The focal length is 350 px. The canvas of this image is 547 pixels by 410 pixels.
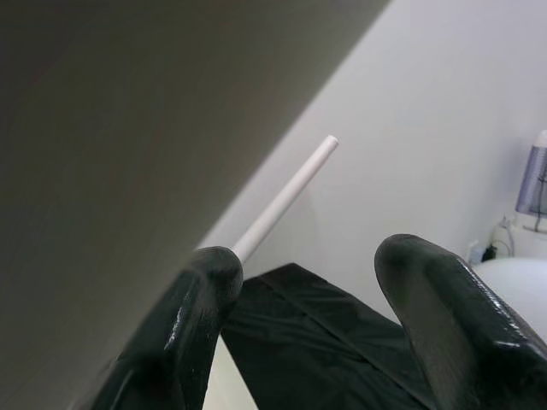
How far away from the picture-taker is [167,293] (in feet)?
0.241

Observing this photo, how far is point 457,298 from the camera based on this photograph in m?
0.065

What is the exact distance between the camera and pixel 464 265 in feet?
0.243

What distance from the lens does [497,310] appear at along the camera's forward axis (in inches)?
2.40

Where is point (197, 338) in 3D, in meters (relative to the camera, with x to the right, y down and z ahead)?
(-0.017, 0.026, 0.070)

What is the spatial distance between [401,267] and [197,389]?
5.5 cm

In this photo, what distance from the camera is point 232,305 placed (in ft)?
0.324

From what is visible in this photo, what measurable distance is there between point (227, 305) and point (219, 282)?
1.1cm

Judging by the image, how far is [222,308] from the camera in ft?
0.292

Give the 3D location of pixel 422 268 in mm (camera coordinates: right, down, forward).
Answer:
(32, 14, 78)

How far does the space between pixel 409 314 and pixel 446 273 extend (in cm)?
1.7

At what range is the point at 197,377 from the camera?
0.069 meters

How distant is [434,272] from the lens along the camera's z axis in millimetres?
74

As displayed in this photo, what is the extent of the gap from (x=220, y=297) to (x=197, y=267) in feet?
0.034

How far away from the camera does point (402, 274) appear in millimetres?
88

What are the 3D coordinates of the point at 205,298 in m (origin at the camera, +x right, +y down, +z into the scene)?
(-0.017, 0.020, 0.076)
